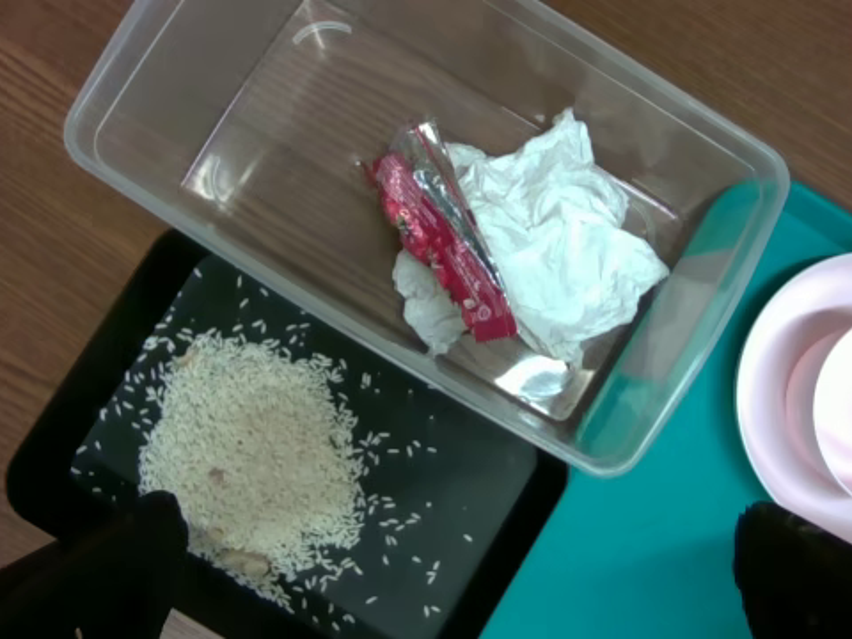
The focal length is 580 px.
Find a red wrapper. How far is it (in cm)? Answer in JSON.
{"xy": [412, 171], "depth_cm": 32.2}
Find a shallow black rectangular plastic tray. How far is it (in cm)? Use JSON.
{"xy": [54, 499], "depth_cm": 33.2}
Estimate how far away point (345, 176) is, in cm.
37.2
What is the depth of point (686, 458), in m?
0.37
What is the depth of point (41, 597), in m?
0.06
